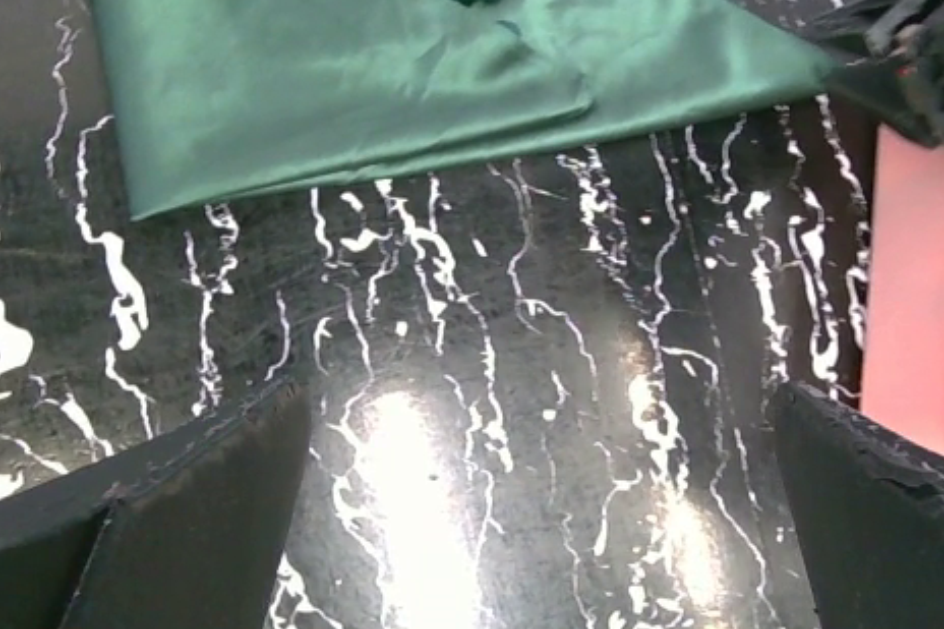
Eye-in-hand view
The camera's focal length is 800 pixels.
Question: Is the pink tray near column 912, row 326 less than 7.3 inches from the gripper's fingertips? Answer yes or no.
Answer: no

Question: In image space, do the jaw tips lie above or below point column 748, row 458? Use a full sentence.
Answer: The jaw tips appear above point column 748, row 458 in the frame.

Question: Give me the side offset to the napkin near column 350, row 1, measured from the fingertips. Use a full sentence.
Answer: The horizontal offset in the image from the tool tip to the napkin near column 350, row 1 is 4.2 inches to the left.

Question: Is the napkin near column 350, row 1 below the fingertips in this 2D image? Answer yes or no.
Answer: No.

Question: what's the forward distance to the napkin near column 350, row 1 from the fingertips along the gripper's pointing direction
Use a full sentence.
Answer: To be level with the napkin near column 350, row 1, the gripper must still advance 11.6 inches.

